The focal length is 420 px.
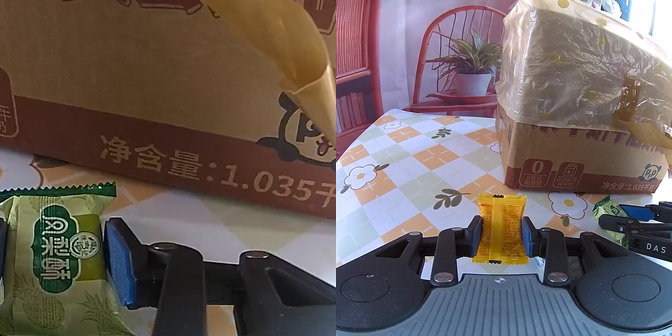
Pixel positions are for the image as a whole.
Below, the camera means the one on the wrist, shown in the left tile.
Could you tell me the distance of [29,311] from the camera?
111 millimetres

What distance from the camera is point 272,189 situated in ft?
0.593

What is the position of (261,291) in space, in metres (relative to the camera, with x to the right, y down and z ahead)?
(0.019, 0.024, 0.080)

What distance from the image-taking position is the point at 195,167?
0.182 meters

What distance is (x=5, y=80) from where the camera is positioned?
174mm

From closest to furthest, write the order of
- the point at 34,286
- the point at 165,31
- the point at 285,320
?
1. the point at 285,320
2. the point at 34,286
3. the point at 165,31

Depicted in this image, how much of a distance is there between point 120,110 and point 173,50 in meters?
0.036

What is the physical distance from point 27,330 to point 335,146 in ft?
0.319

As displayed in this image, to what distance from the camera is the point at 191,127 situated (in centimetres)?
17.0

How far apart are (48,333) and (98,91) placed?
0.098m

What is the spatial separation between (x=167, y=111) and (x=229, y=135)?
2.7 cm

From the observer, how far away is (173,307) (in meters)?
0.073

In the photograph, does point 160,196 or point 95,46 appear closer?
point 95,46

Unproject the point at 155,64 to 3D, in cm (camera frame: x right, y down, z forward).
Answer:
(-0.4, -3.8, 15.4)

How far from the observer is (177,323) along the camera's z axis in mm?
69

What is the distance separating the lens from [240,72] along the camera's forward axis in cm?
14.9
